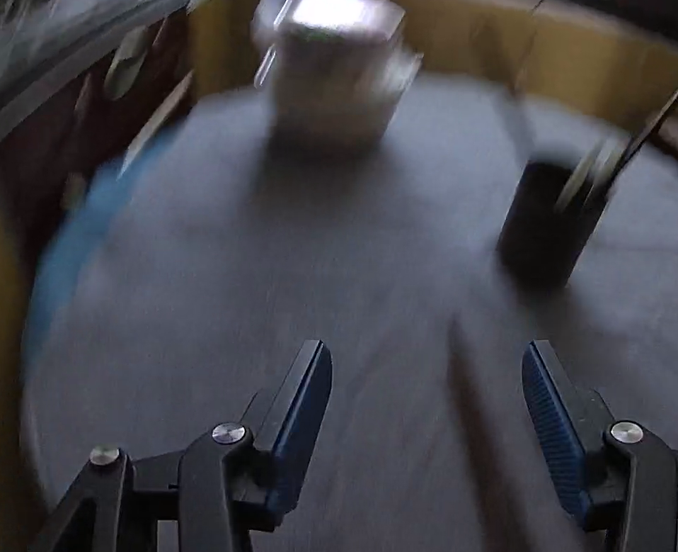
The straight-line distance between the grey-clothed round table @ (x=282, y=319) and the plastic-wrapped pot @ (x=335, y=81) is 25 centimetres.
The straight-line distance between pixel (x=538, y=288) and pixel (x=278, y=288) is 22 centimetres.
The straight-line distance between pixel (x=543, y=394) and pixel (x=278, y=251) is 31 centimetres.
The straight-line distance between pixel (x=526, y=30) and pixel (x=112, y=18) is 109 centimetres.
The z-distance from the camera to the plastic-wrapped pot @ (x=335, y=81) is 42 centimetres.
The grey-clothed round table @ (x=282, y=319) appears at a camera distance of 33 centimetres.
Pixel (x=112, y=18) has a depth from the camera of 42 centimetres.
